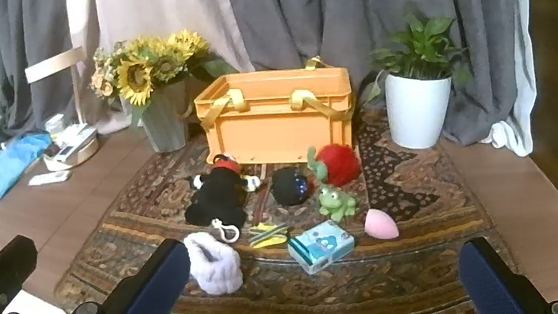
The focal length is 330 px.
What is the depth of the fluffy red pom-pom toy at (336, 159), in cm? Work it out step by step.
True span ≈ 7.2 cm
Edges: (329, 144), (348, 182)
Span in pixels = √((348 − 329)² + (182 − 144)²) = 42 px
Distance from the camera = focal length × true span / span in pixels = 330 × 7.2 / 42 = 56.6 cm
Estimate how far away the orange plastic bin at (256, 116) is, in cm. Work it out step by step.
True span ≈ 28.3 cm
Edges: (200, 121), (351, 112)
Span in pixels = √((351 − 200)² + (121 − 112)²) = 151 px
Distance from the camera = focal length × true span / span in pixels = 330 × 28.3 / 151 = 61.8 cm
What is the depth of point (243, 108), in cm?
57.4
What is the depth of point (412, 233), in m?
0.45
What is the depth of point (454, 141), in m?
0.69
